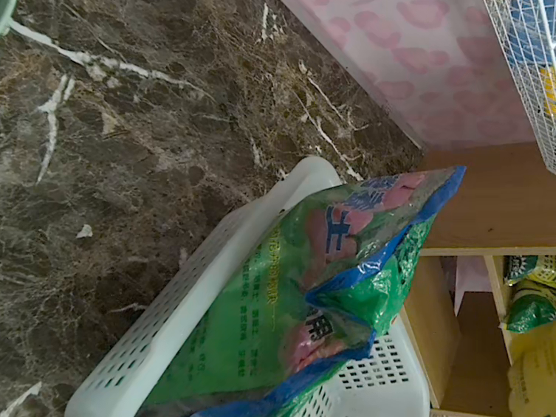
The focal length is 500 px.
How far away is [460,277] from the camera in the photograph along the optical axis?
0.94 metres

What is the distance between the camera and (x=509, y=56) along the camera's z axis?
0.40 metres

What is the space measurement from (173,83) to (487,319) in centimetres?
69.9

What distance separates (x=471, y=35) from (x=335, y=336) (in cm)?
45.5

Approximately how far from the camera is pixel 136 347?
0.36m

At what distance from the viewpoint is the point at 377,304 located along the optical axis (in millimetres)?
283

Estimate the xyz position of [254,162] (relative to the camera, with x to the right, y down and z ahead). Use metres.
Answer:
(-0.019, -0.044, 0.516)

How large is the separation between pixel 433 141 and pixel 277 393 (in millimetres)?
668

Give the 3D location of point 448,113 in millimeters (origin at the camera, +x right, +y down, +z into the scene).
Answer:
(280, -146, 773)

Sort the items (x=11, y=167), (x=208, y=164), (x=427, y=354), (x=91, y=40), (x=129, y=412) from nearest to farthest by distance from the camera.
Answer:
(x=129, y=412) < (x=11, y=167) < (x=91, y=40) < (x=208, y=164) < (x=427, y=354)

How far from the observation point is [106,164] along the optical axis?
0.40m

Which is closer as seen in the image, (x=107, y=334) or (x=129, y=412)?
(x=129, y=412)

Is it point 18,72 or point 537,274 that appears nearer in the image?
point 18,72

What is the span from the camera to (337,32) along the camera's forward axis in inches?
25.39

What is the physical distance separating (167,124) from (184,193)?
0.06 meters

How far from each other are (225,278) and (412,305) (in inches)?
17.88

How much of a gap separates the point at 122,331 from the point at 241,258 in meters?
0.11

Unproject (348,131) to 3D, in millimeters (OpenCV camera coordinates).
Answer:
(93, -94, 647)

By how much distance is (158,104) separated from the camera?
0.44m

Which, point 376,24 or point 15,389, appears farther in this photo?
point 376,24

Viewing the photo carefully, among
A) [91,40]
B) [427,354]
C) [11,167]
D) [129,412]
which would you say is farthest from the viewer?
[427,354]

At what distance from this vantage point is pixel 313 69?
0.60 m

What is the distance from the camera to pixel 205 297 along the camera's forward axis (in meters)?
0.33
